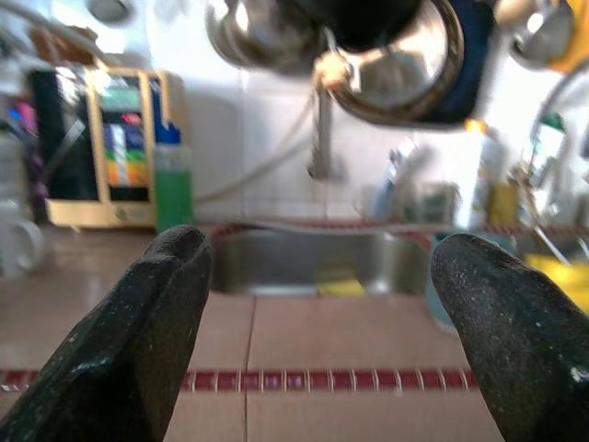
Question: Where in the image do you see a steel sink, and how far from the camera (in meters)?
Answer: (314, 263), 0.802 metres

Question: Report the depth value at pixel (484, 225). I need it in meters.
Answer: 0.818

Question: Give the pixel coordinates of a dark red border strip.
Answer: (304, 379)

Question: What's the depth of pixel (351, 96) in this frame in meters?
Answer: 0.753

